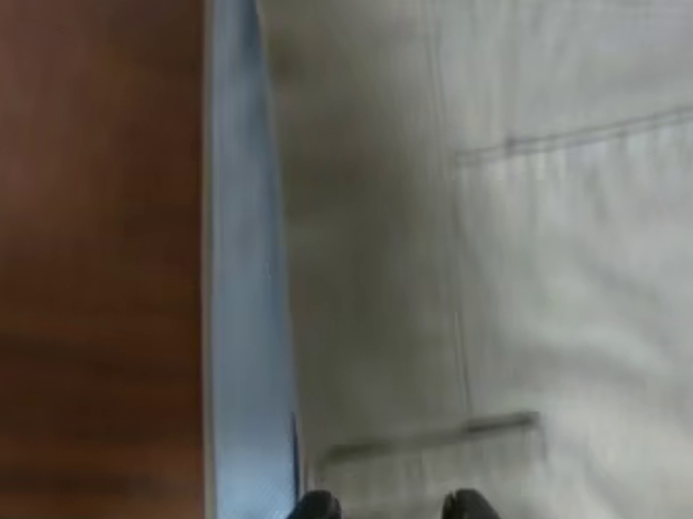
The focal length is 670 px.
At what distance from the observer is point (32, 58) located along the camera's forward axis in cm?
13.1

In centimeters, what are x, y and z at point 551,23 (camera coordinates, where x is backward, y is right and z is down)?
(-16.3, 5.0, -5.8)

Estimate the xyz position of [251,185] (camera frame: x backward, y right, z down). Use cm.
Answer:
(-14.0, -1.9, -1.5)

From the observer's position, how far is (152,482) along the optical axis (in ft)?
0.411

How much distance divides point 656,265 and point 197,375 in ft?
0.375

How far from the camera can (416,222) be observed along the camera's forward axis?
0.149 m

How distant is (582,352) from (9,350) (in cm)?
12.1

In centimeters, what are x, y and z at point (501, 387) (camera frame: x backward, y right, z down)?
(-14.9, 3.5, 2.9)

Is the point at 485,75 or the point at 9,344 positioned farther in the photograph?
the point at 485,75

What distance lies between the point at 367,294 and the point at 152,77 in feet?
0.201

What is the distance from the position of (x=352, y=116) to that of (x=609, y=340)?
0.081 meters

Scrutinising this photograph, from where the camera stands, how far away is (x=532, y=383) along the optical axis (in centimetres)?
15.1

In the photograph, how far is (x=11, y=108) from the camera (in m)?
0.129

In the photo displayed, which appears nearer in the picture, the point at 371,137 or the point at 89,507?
the point at 89,507

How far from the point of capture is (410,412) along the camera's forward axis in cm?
14.2

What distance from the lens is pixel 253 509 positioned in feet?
0.425

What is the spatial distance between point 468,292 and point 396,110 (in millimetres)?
44

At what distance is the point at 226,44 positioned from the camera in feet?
0.468

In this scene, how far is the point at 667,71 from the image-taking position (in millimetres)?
173

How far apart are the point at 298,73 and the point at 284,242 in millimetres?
37

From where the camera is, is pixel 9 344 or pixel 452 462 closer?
pixel 9 344
